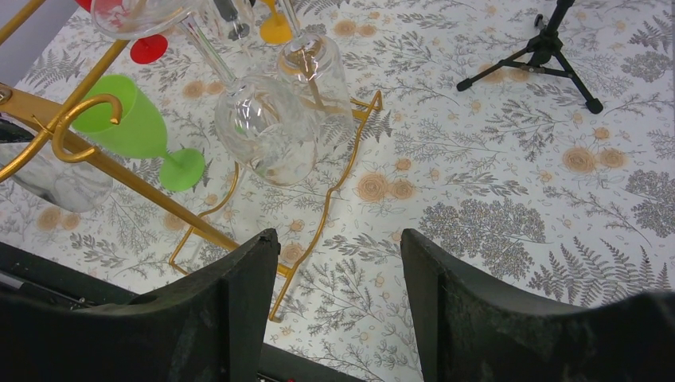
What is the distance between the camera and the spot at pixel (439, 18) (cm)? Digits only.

59.1

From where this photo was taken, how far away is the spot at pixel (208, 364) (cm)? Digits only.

7.4

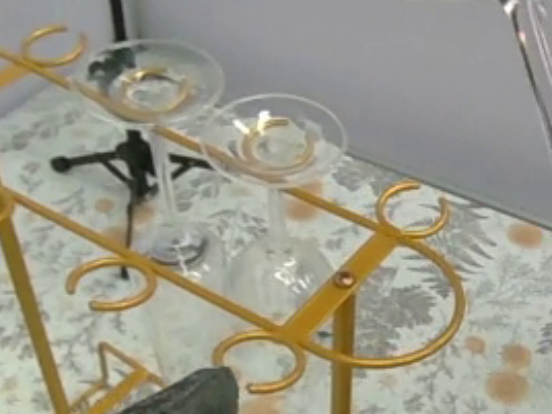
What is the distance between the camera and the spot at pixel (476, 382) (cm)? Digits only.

76.1

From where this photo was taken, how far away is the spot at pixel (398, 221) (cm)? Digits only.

93.7

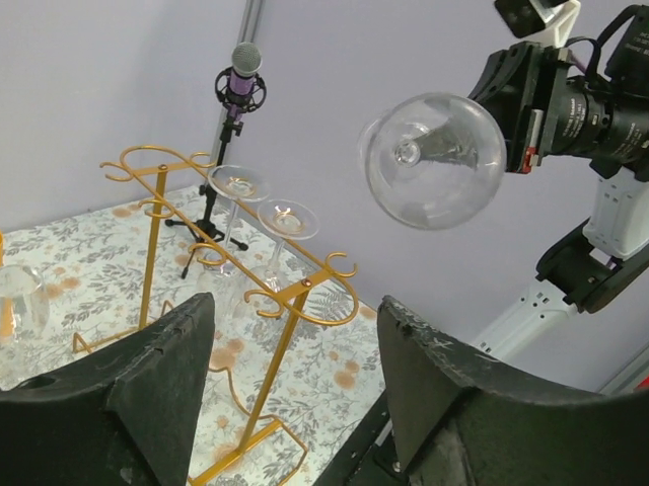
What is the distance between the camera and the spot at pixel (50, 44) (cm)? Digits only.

67.1

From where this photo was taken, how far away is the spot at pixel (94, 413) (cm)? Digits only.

6.1

